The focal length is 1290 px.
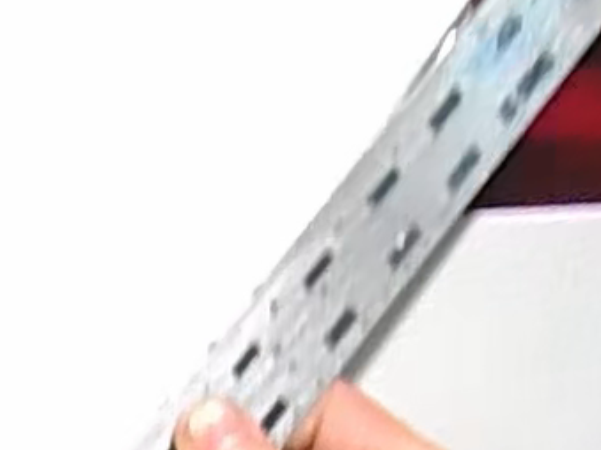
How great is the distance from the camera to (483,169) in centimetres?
34.8

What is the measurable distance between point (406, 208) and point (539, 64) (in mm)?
63

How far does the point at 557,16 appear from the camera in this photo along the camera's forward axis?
369 mm

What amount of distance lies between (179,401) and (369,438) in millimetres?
46

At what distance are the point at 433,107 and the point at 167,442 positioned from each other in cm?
11.6

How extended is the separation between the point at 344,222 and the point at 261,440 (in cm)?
6.2

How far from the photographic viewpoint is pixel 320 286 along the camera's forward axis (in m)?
0.321

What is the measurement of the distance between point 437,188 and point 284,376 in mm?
68

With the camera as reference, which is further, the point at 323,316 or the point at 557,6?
the point at 557,6

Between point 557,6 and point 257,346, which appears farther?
point 557,6

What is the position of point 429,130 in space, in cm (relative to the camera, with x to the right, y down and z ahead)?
(3.4, -2.5, 34.4)

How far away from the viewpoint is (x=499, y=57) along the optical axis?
0.358 m

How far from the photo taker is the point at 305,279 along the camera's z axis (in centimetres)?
31.9

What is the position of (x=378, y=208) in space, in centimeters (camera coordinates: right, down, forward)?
(2.0, -0.4, 33.2)

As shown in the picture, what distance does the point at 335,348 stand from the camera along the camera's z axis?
0.320 m

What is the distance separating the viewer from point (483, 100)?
35.4 cm

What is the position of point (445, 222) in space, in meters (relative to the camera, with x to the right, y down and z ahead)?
(0.038, -0.001, 0.340)

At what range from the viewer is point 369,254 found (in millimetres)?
329

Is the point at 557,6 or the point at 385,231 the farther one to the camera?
the point at 557,6

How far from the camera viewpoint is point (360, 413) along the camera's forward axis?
0.311 m
